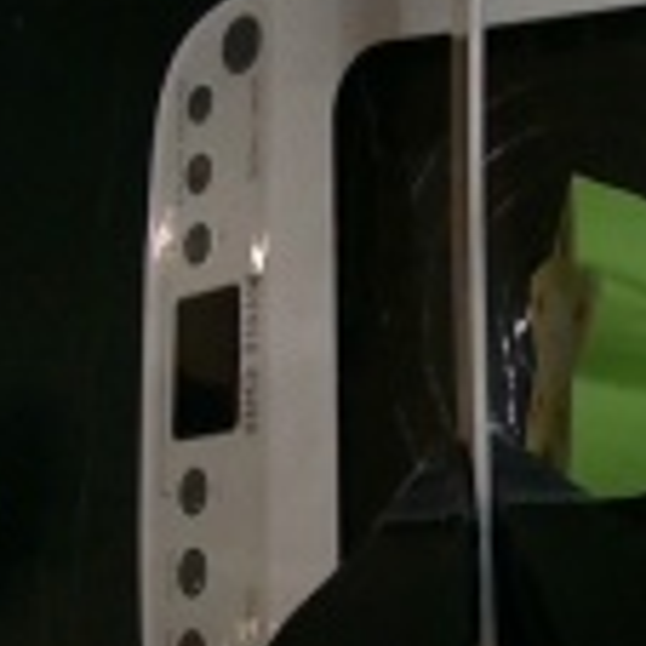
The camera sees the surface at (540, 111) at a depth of 23.2 centimeters.
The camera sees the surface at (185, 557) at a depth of 23.5 centimeters.
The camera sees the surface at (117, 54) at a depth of 30.2 centimeters.
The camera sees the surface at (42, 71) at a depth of 30.9 centimeters.
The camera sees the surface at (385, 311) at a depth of 24.1 centimeters.
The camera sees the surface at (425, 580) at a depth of 9.5 centimeters.
